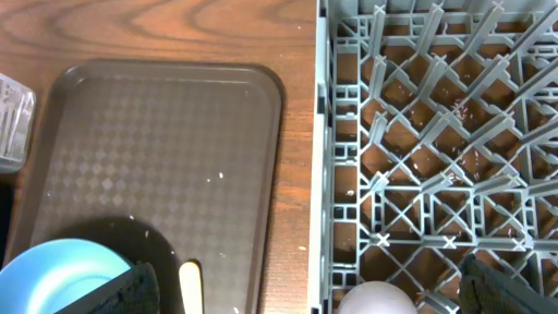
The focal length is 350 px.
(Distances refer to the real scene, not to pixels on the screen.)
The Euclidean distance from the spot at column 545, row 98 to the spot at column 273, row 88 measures 29.6 centimeters.
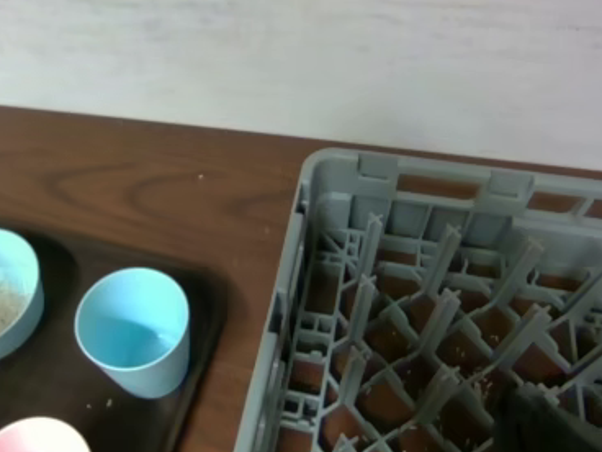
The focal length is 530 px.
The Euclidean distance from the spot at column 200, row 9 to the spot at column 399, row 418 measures 37.6 centimeters.
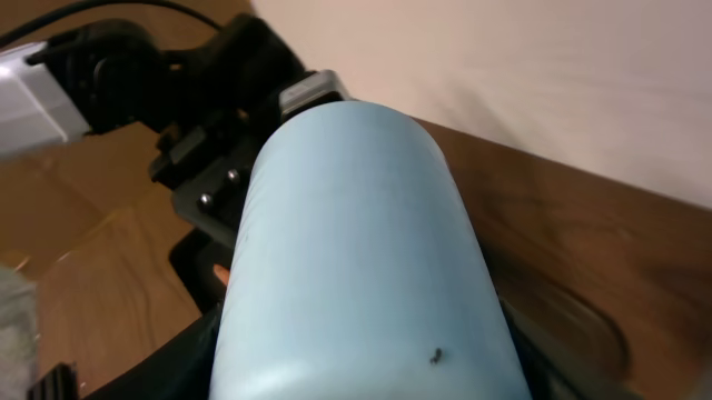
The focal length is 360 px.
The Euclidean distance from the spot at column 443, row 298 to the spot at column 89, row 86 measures 25.3 centimeters.
